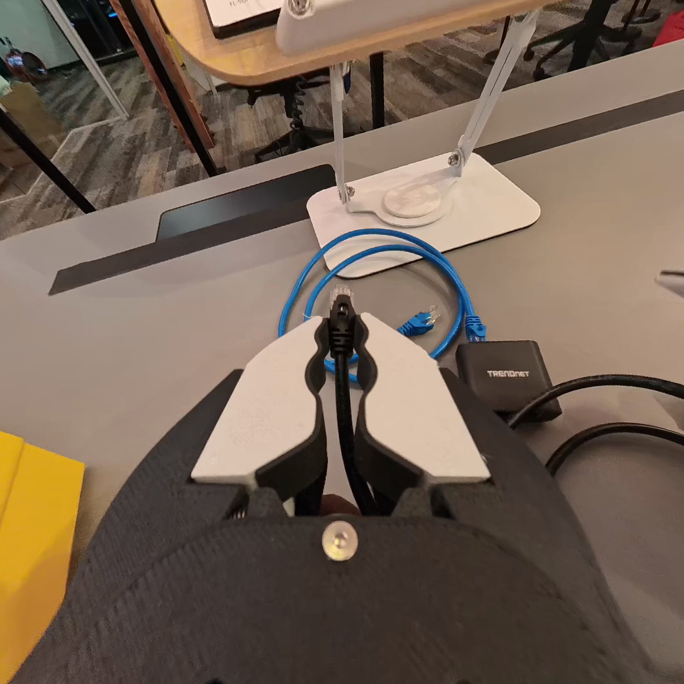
Would point x=58, y=96 be farther from the viewpoint than point x=551, y=303?
Options: No | Yes
-> Yes
Would point x=659, y=213 be farther from the viewpoint than point x=178, y=170?
Options: Yes | No
-> No
Would point x=85, y=431 be farther from the viewpoint than point x=645, y=151?
Options: Yes | No
-> No
What is the Euclidean distance between point x=58, y=96 and point x=591, y=155?
Options: 882 cm | 1250 cm | 1771 cm | 622 cm
-> 622 cm
